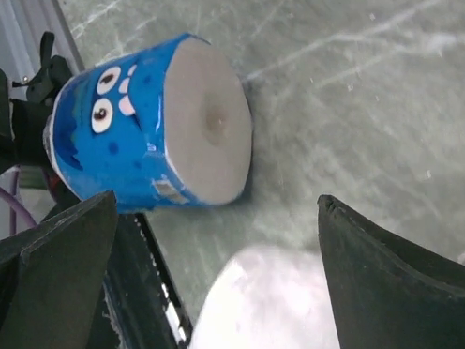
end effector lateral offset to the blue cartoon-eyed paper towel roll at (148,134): 40 millimeters left
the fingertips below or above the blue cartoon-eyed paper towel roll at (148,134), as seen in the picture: below
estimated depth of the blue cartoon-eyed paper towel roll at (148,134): 230 millimeters
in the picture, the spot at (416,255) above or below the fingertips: below
